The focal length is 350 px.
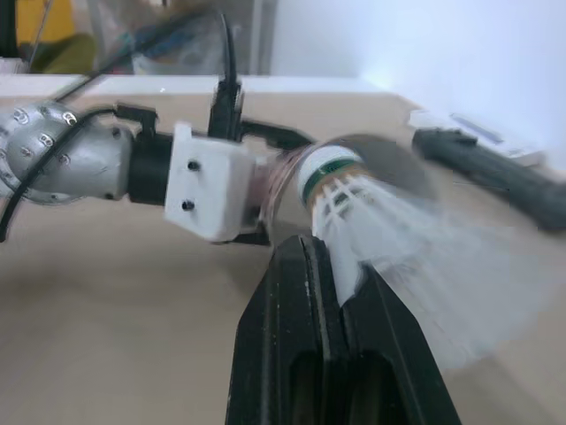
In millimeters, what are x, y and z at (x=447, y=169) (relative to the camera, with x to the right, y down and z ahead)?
(231, -62, 492)

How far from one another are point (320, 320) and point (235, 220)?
13.1 cm

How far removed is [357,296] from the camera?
67 millimetres

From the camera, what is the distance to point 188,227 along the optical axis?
0.615 ft

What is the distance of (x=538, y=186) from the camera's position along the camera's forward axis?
16.28 inches

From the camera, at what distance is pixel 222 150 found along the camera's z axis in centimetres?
17.7

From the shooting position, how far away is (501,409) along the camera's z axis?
20.6cm

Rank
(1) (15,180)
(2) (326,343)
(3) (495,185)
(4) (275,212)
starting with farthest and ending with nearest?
(3) (495,185), (1) (15,180), (4) (275,212), (2) (326,343)

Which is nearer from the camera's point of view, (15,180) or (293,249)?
(293,249)

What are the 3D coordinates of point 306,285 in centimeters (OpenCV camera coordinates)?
(0.4, 1.4, 6.8)

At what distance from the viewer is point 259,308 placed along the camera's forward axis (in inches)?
2.57

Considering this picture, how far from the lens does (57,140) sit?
0.616ft

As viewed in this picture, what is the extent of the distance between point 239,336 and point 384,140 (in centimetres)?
12.2

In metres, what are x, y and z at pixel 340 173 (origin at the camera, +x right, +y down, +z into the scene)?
(0.020, -0.014, 0.126)

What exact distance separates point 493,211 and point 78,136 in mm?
421

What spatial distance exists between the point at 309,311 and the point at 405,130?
2.000 feet

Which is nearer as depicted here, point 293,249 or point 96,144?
point 293,249

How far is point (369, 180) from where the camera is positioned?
0.394 ft

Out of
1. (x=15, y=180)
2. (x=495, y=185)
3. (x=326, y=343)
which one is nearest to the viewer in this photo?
(x=326, y=343)

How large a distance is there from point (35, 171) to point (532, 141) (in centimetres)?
66.4

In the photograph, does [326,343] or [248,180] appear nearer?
[326,343]

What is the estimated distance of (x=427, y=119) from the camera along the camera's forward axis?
62.3 cm

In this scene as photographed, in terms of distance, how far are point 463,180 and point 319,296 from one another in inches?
18.58
